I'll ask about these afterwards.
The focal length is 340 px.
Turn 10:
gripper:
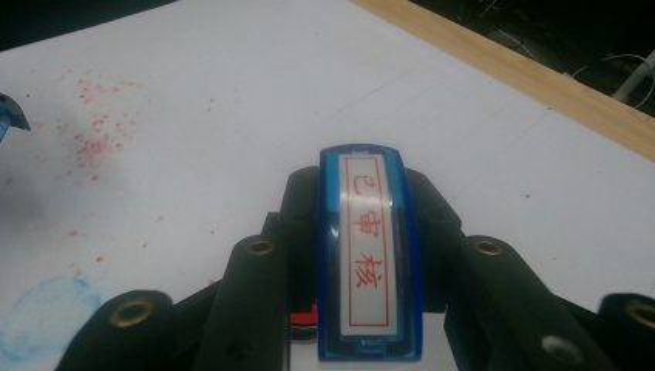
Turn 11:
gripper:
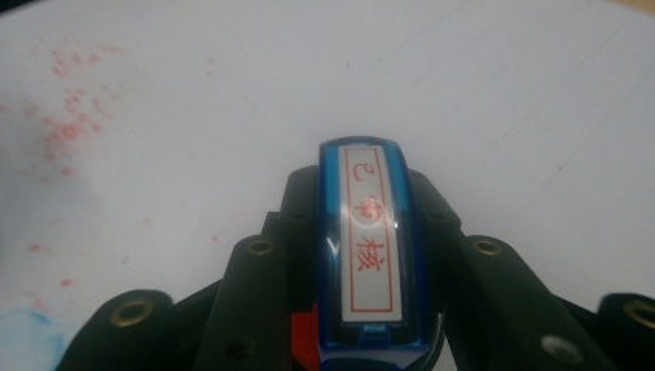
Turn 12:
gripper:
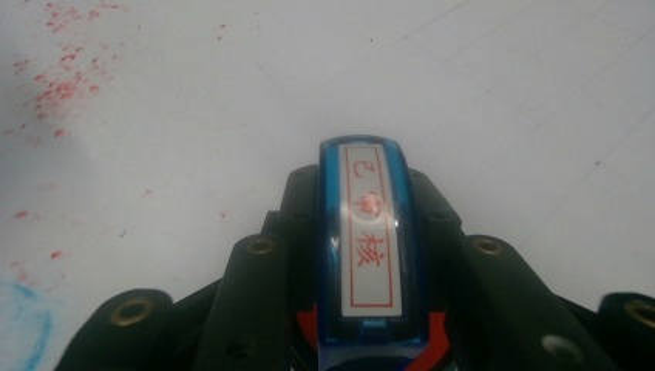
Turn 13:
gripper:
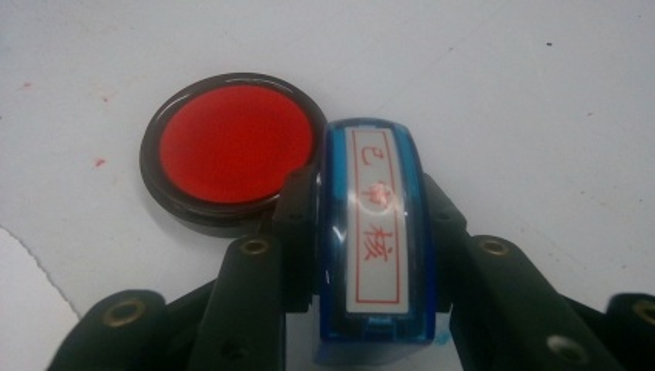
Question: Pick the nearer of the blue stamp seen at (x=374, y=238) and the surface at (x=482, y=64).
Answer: the blue stamp seen at (x=374, y=238)

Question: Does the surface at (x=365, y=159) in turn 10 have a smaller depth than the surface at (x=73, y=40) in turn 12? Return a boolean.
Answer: true

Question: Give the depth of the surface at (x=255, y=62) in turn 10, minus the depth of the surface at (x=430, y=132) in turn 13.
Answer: 18.7 cm

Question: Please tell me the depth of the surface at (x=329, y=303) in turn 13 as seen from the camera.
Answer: 6.7 cm

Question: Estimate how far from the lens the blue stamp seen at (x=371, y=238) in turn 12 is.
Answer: 7.8 cm

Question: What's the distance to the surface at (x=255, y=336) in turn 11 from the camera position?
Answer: 5.1 cm

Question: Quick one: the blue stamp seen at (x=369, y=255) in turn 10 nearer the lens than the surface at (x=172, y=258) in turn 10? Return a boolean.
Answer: true

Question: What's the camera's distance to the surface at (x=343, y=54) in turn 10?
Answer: 34.6 cm

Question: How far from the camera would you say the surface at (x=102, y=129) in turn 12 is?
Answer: 16.9 cm

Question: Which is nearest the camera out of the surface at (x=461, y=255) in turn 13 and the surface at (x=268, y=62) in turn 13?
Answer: the surface at (x=461, y=255) in turn 13

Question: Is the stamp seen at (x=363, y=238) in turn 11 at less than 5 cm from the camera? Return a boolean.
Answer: false

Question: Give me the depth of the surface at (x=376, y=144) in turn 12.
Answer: 9.4 cm

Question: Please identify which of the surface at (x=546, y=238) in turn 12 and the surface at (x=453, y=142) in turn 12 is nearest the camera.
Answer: the surface at (x=546, y=238) in turn 12

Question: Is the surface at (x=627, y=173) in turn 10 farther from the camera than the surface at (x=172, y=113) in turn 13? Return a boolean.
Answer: true

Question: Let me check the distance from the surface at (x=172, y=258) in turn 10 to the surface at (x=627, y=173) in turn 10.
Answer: 33.6 cm

